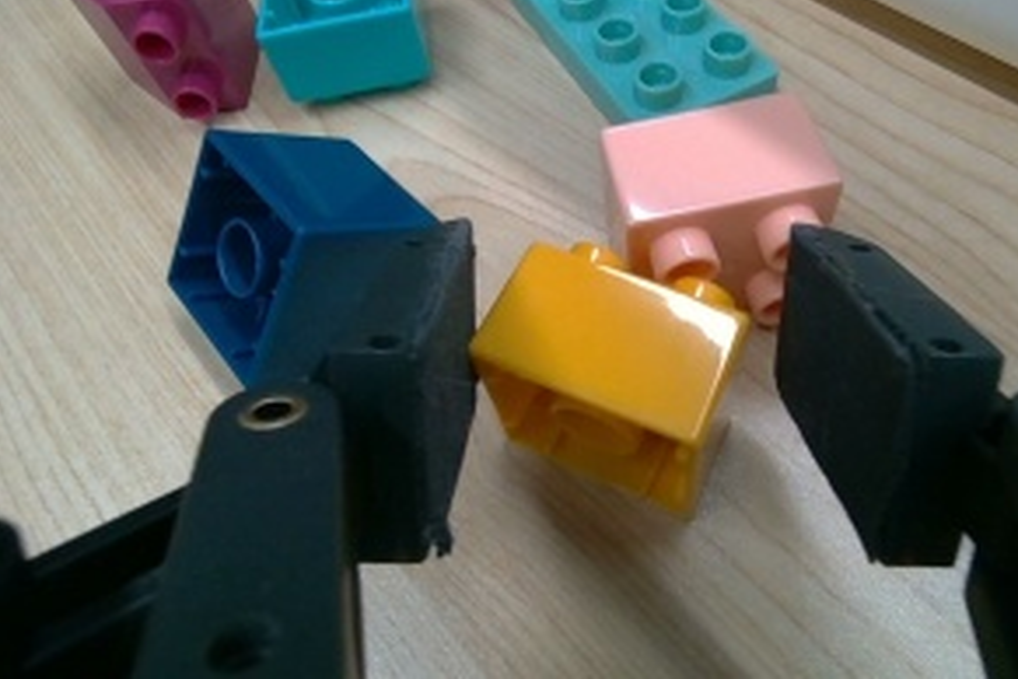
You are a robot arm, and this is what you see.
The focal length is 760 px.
the glossy orange plastic brick at x=603, y=348 camera distance: 80 mm.
the glossy orange plastic brick at x=603, y=348 measured width: 26 mm.
